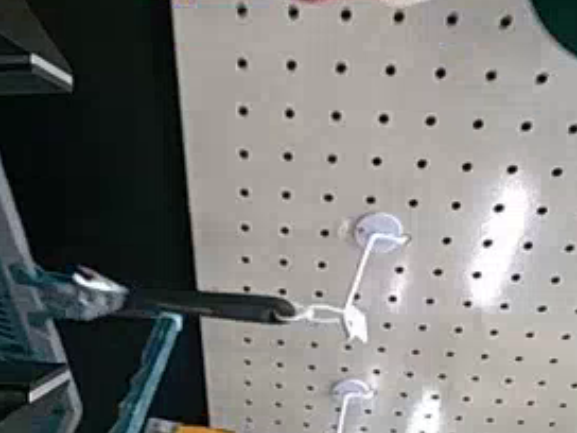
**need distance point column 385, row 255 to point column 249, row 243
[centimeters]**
approximately 10.1 cm

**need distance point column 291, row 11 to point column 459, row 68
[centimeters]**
approximately 10.2 cm

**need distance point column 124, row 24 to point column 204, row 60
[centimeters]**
approximately 7.7 cm

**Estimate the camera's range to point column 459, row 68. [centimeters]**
approximately 27.1 cm

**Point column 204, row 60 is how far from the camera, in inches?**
approximately 10.8 in

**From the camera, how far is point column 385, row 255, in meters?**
approximately 0.342 m

